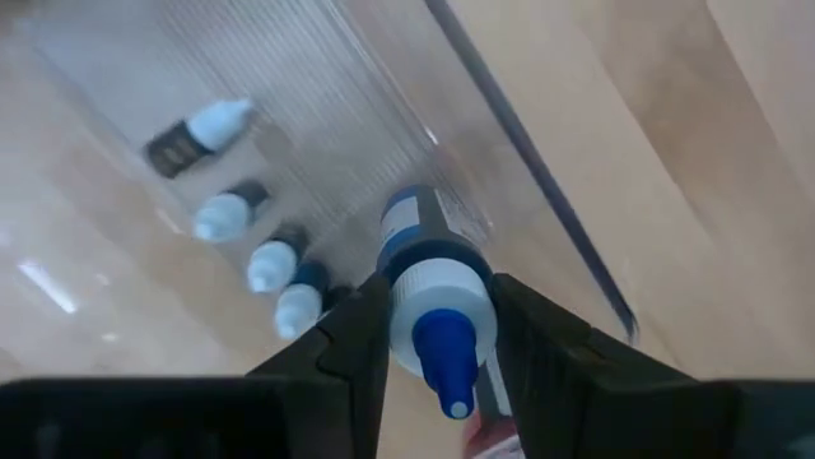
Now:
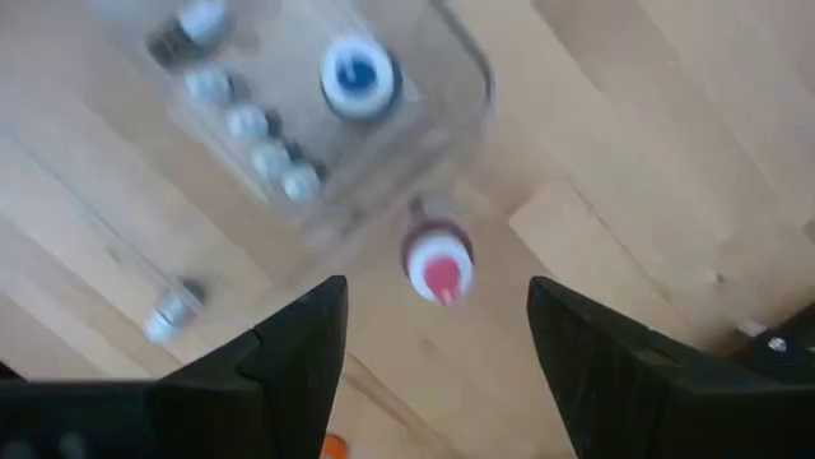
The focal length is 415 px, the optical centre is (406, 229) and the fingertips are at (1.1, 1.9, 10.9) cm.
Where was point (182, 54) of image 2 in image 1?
[192, 165]
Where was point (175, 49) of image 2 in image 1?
[185, 161]
